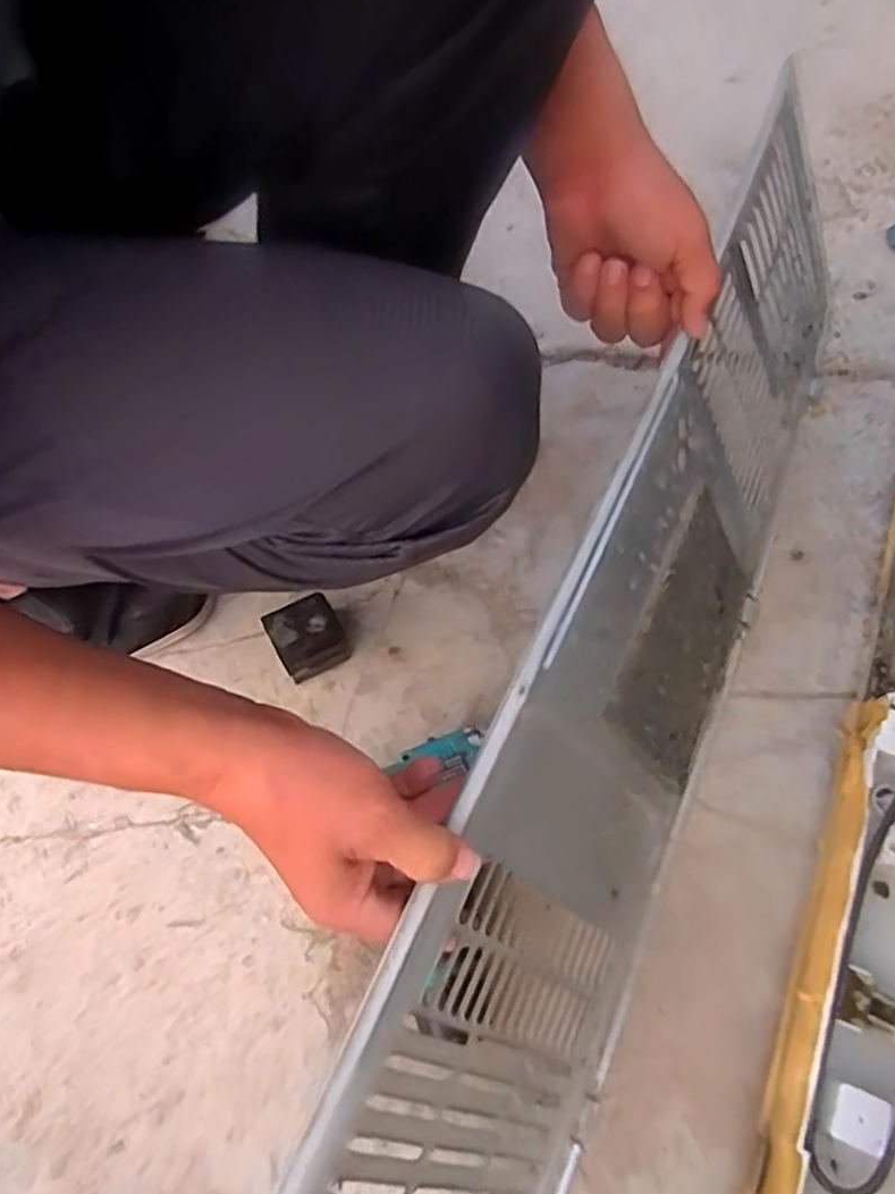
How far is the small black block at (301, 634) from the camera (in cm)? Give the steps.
Opposite edges: (290, 603), (326, 672)
Real span ≈ 6.2 cm
Span in the image = √((326 − 290)² + (672 − 603)²) = 78 px
Focal length ≈ 740 px
Depth = focal length × real span / span in the image = 740 × 6.2 / 78 = 58.8 cm
